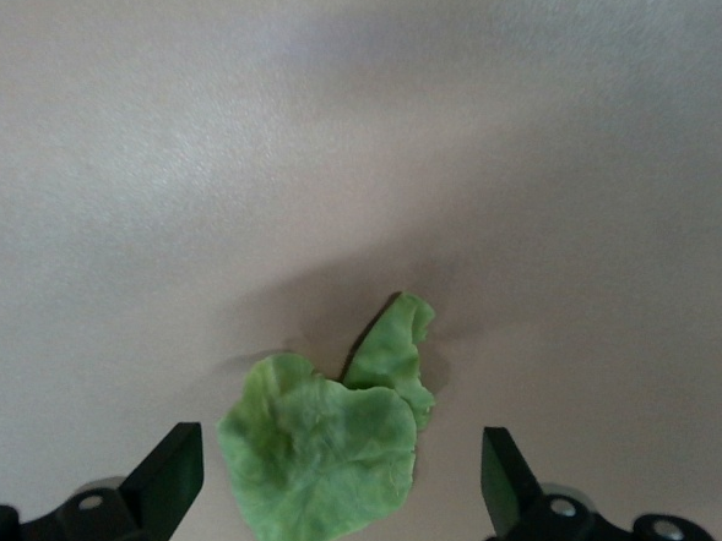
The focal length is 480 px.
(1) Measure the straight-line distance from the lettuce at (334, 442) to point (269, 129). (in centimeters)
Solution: approx. 12.4 centimeters
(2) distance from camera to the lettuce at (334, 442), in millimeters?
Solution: approx. 193 millimeters
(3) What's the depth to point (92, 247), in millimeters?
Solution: approx. 182 millimeters
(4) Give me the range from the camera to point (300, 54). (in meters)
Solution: approx. 0.158 meters
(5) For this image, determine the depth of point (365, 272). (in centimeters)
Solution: approx. 18.4 centimeters
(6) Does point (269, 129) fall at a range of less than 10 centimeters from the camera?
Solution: nope
